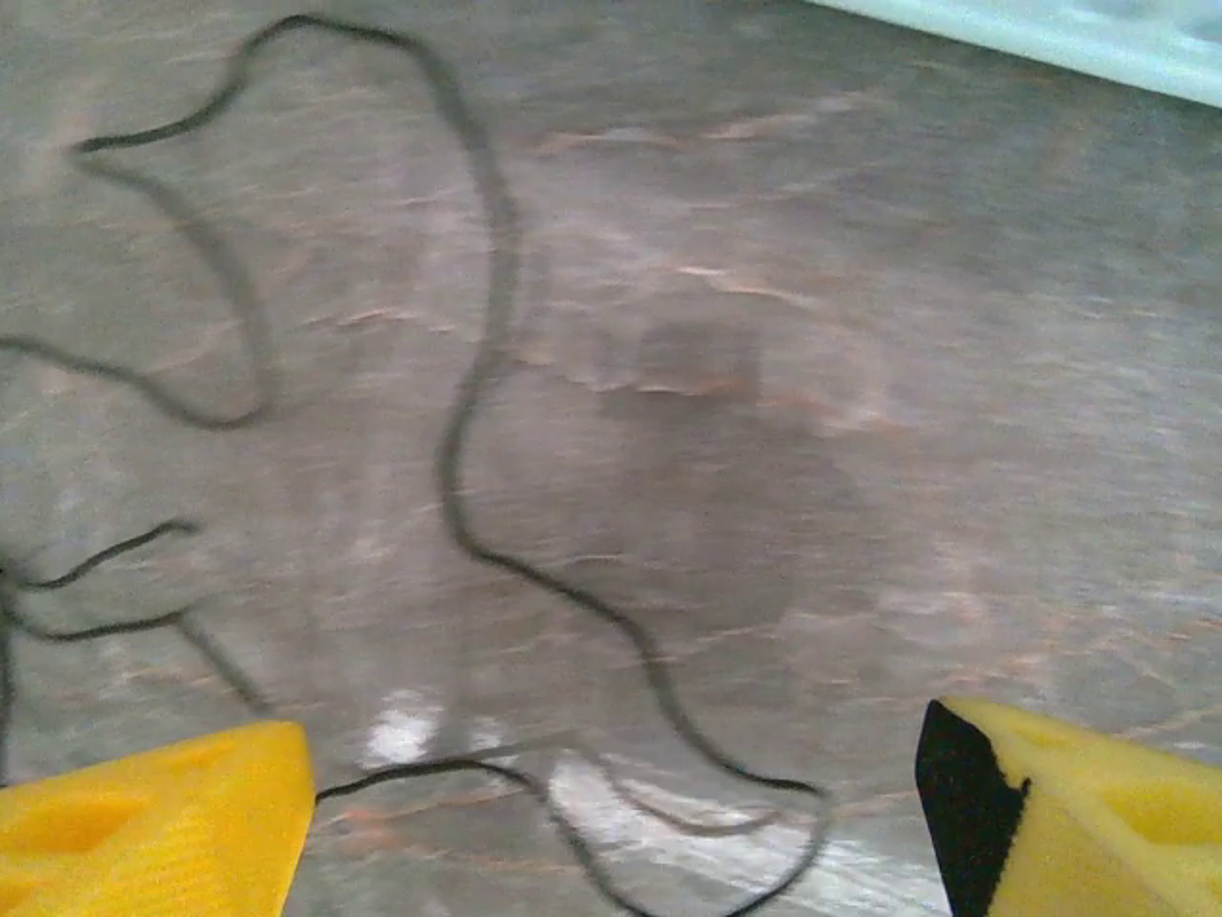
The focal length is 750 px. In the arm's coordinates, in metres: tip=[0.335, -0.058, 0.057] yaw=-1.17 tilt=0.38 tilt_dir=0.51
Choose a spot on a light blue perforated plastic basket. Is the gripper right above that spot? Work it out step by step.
Light blue perforated plastic basket: at (1159, 46)
Going straight down, the gripper lands at: (624, 630)
Offset right in the image: about 0.078 m
Offset up in the image: about 0.091 m
Image right, in the arm's axes = (cos(yaw), sin(yaw)) = (cos(-1.17), sin(-1.17)) = (0.390, -0.921)
Image up, in the arm's axes = (-sin(yaw), cos(yaw)) = (0.921, 0.390)
Move = offset right * image right + offset up * image up = 0.078 * (0.390, -0.921) + 0.091 * (0.921, 0.390) = (0.114, -0.036) m
New position = tip + move = (0.335, -0.058) + (0.114, -0.036) = (0.449, -0.094) m
Length of the move = sqrt(0.114^2 + (-0.036)^2) = 0.120 m
Lined up (within 0.02 m)? 0.120 >= 0.02, so no
